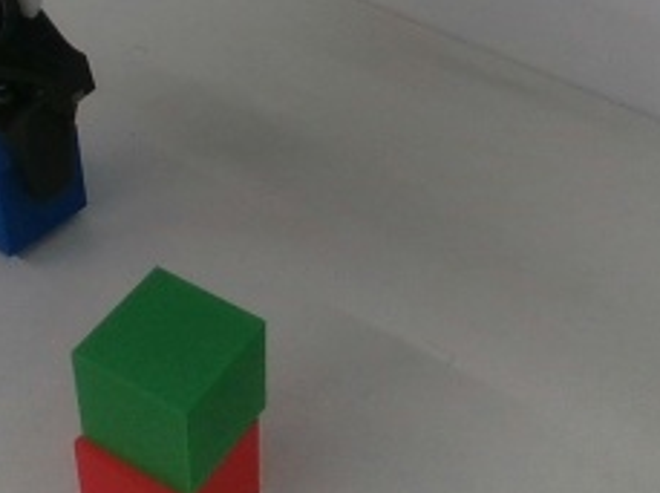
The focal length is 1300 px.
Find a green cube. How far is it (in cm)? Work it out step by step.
Location: (174, 356)
Edge pixels: (93, 330), (251, 425)
Span in pixels = sqrt((251 - 93)**2 + (425 - 330)**2) = 184 px
Physical span ~ 6.8 cm
Distance from the camera = focal length * physical span / span in pixels = 1300 * 6.8 / 184 = 48.0 cm
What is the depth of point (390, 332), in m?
0.593
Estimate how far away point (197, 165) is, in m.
0.673
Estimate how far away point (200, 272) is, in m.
0.620
